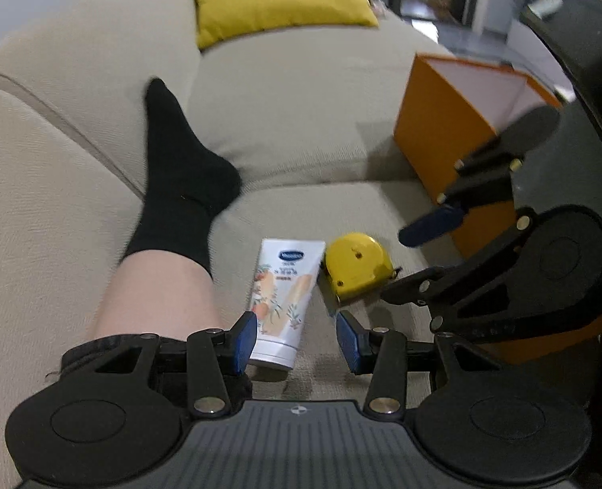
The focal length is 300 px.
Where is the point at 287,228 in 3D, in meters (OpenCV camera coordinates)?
(-0.013, -0.015, 0.287)

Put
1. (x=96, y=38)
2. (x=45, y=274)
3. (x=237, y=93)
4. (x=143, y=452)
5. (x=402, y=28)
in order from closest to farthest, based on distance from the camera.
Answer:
1. (x=143, y=452)
2. (x=45, y=274)
3. (x=96, y=38)
4. (x=237, y=93)
5. (x=402, y=28)

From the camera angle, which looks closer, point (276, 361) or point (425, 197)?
point (276, 361)

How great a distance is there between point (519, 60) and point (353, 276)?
8.997 ft

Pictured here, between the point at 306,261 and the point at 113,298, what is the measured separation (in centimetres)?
14.8

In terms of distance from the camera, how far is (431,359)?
90 mm

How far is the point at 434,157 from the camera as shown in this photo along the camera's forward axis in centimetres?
26.7

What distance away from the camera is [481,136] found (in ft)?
0.636

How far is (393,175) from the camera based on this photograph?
32.3 cm

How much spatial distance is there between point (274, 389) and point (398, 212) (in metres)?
0.199

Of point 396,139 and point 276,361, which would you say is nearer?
point 276,361

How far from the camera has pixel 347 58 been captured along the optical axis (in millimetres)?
465

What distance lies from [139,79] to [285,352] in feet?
1.229

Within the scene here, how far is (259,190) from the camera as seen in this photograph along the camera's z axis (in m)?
0.321

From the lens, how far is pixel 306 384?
0.204 metres

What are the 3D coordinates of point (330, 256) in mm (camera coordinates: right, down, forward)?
(23, 9, 240)

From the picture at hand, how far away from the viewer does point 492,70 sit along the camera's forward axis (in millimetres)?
263
